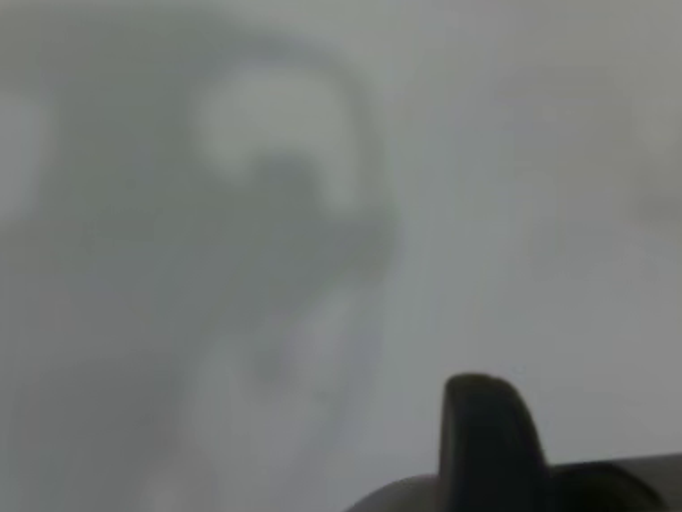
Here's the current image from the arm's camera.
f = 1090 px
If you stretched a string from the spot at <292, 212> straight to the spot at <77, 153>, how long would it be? 8.2 centimeters
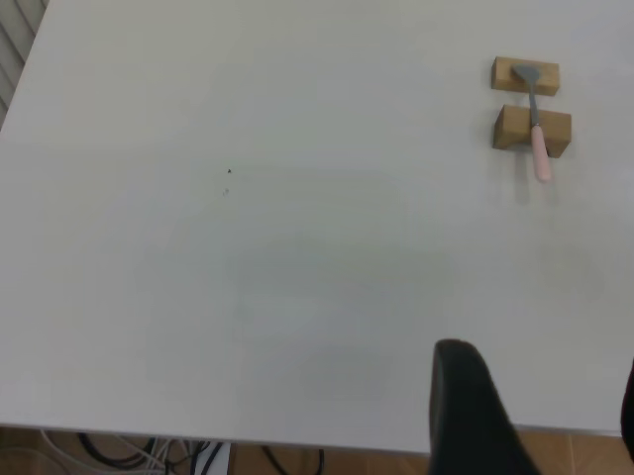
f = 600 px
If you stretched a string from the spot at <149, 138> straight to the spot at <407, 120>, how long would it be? 25.0 centimeters
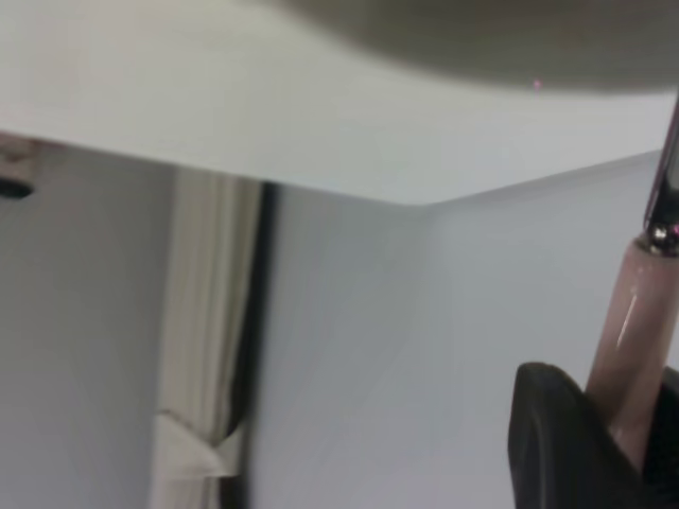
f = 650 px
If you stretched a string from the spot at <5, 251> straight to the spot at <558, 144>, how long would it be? 103.7 centimeters
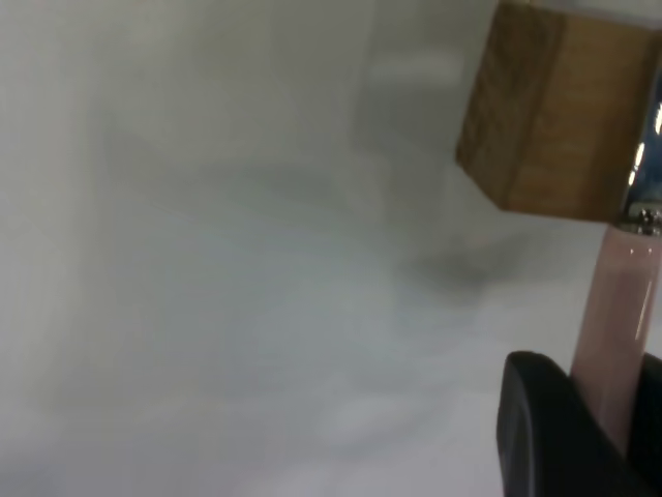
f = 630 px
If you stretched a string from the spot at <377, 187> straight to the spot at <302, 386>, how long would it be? 5.8 centimeters
